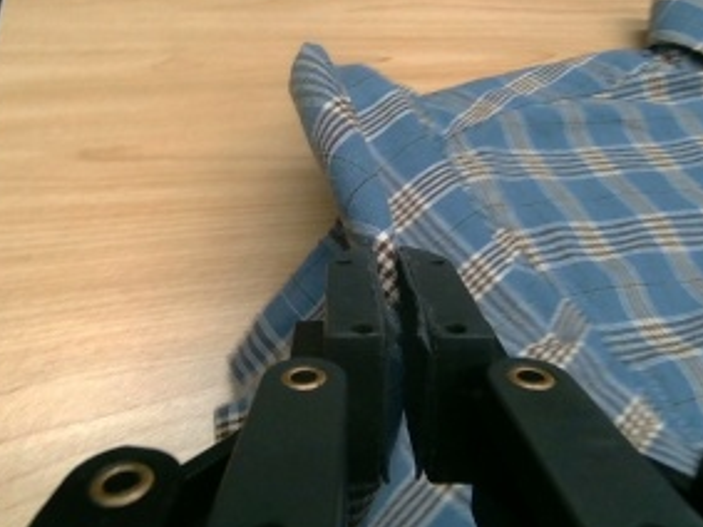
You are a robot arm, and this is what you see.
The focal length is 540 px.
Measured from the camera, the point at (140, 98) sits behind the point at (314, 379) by 149 mm.
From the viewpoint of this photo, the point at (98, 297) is 161 mm away.
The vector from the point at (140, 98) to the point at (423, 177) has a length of 124 mm.
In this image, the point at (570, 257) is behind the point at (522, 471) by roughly 132 mm.
